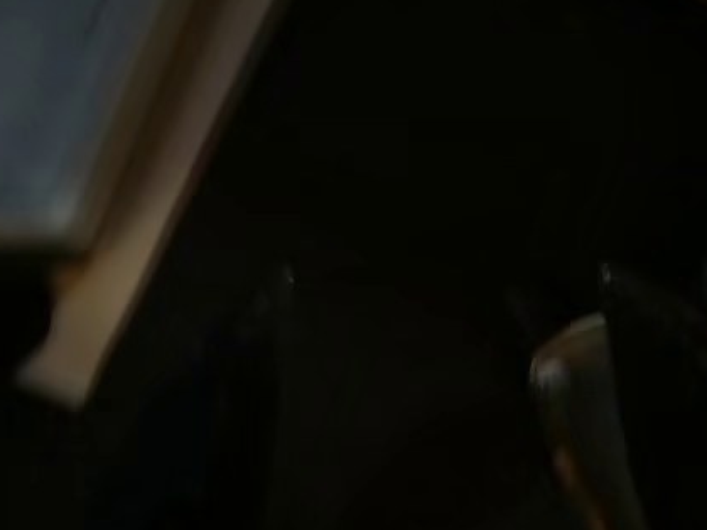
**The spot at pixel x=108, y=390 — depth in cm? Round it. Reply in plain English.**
The spot at pixel x=108, y=390 sits 71 centimeters from the camera.

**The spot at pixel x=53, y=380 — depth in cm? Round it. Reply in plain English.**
The spot at pixel x=53, y=380 sits 71 centimeters from the camera.

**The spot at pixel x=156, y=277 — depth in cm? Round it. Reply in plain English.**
The spot at pixel x=156, y=277 sits 71 centimeters from the camera.

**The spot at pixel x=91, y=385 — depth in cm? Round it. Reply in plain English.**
The spot at pixel x=91, y=385 sits 71 centimeters from the camera.

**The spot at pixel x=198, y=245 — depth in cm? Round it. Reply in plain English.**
The spot at pixel x=198, y=245 sits 71 centimeters from the camera.

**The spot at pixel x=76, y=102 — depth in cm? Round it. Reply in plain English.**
The spot at pixel x=76, y=102 sits 61 centimeters from the camera.

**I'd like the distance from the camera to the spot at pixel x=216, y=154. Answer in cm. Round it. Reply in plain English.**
The spot at pixel x=216, y=154 has a depth from the camera of 71 centimeters.

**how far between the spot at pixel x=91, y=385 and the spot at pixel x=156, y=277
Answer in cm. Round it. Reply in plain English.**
As the crow flies, the spot at pixel x=91, y=385 to the spot at pixel x=156, y=277 is 12 centimeters.

